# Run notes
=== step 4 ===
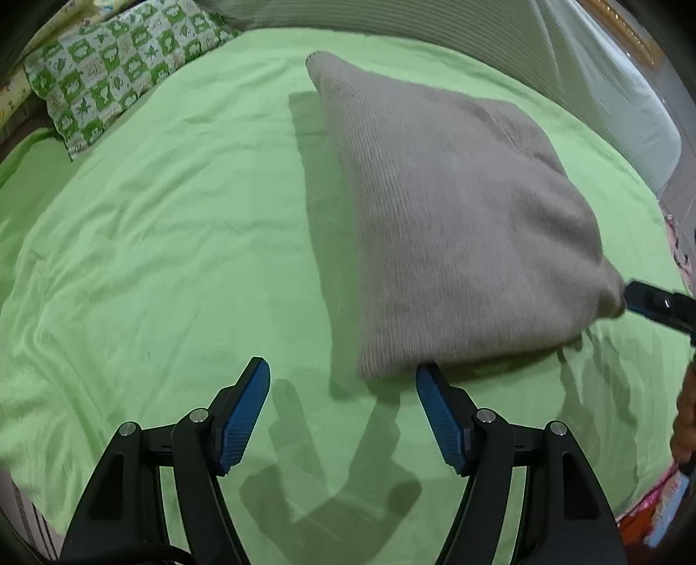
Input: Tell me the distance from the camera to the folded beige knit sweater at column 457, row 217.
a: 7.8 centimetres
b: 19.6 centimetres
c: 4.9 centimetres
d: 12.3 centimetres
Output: d
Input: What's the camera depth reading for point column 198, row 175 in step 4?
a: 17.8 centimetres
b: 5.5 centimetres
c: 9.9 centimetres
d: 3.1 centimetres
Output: a
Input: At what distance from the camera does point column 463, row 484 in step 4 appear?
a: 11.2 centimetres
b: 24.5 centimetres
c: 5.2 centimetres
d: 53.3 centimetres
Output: a
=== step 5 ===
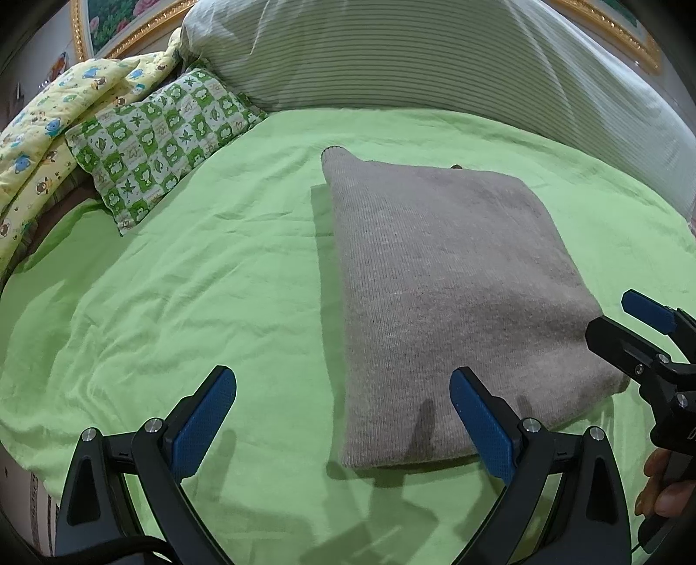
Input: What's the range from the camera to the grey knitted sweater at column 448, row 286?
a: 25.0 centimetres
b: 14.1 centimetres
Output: b
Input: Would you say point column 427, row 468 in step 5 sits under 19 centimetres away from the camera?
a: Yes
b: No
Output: a
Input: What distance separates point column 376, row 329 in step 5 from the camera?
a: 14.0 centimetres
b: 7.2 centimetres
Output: a
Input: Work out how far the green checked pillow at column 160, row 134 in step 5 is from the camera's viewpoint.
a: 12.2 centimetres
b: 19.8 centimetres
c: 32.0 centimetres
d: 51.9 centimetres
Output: c
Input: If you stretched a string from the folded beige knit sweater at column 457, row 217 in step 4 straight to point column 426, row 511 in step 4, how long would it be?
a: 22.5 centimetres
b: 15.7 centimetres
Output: b
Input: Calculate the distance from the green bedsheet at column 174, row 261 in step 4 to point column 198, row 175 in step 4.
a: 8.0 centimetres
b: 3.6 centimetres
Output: a
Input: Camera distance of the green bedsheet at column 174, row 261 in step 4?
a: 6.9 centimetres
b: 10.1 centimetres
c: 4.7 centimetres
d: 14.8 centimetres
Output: d
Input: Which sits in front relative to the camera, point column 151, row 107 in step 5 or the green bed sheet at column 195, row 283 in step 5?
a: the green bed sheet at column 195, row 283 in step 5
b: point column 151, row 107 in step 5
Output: a
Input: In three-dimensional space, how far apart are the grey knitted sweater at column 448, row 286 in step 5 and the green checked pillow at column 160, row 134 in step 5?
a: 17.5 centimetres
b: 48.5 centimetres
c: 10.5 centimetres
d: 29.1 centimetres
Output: b
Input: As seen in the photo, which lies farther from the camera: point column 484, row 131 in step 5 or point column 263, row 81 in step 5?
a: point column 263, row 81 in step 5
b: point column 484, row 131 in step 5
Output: a
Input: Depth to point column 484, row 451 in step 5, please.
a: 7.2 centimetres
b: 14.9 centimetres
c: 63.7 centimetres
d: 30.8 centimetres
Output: a
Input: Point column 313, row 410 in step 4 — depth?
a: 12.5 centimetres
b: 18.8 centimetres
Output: a
